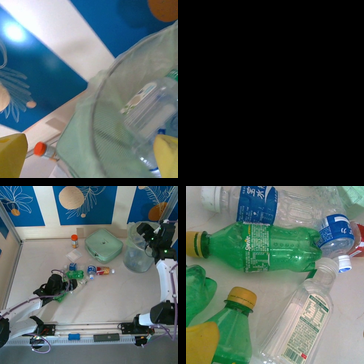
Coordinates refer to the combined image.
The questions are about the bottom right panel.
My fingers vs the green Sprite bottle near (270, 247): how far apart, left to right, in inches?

0.9 inches to the left

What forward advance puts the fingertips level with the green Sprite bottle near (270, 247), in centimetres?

9.0 centimetres

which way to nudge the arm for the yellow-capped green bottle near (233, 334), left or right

Left

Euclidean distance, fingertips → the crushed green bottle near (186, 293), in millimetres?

96 millimetres

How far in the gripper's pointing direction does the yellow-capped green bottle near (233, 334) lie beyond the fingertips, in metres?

0.027 metres

